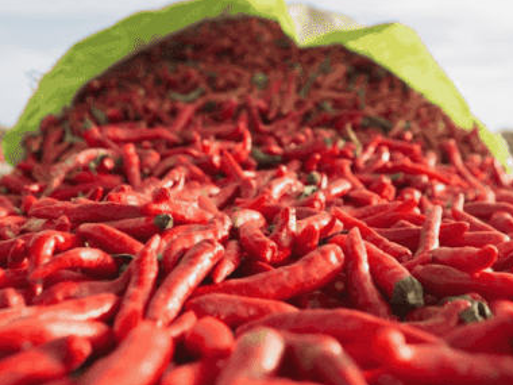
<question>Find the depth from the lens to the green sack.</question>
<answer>roughly 82.7 centimetres</answer>
